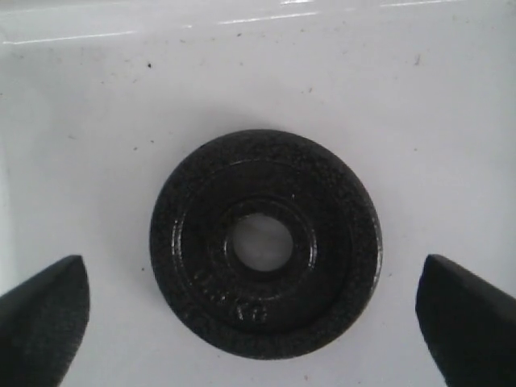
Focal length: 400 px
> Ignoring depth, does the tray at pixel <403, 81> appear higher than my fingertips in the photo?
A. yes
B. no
A
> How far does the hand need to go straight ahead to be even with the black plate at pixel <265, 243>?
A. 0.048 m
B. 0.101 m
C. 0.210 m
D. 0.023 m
A
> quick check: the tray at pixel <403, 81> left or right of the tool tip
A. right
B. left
A
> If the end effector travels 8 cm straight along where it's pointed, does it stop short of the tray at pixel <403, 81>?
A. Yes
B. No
B
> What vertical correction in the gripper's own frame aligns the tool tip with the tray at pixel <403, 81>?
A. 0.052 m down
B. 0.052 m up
B
